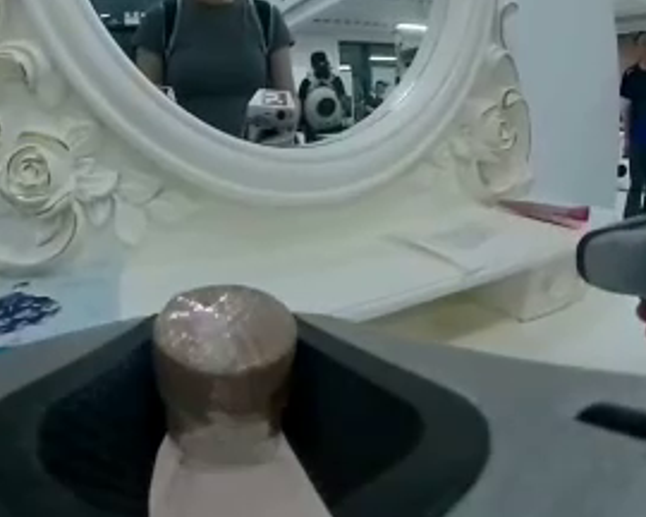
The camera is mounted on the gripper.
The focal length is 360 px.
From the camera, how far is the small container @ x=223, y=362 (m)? 0.079m
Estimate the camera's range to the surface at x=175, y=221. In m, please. 0.294m
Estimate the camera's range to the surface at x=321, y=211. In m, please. 0.355m
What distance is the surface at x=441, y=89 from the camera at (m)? 0.372m
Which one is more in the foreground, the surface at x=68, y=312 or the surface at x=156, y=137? the surface at x=68, y=312
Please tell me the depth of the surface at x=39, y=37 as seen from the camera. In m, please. 0.174m
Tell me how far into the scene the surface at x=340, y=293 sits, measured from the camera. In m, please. 0.288m
